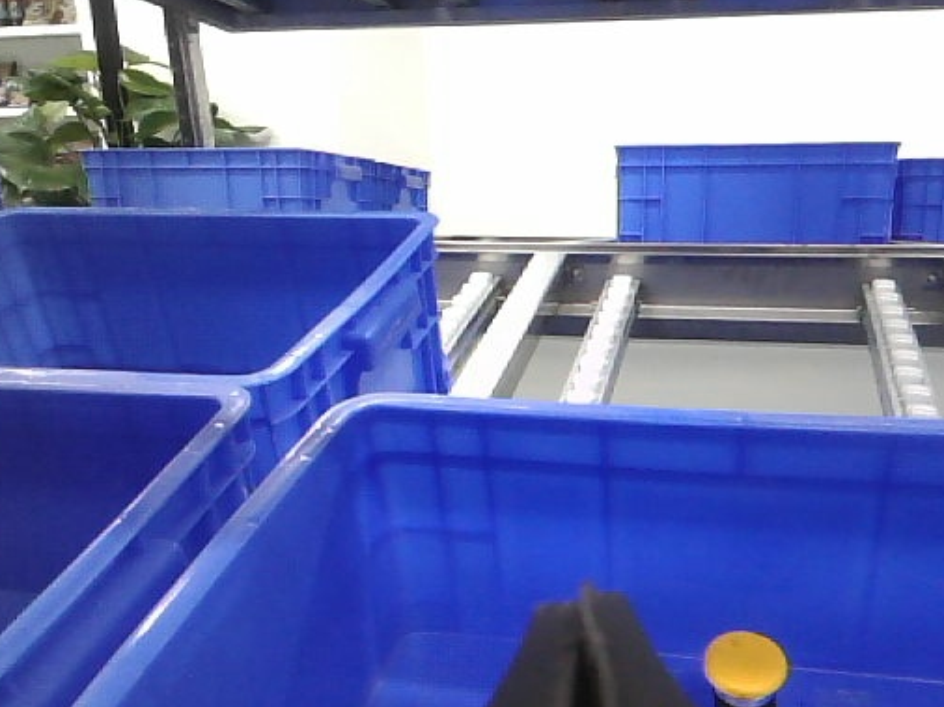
the yellow button at pixel (745, 661), width
I need it in cm. Answer: roughly 3.7 centimetres
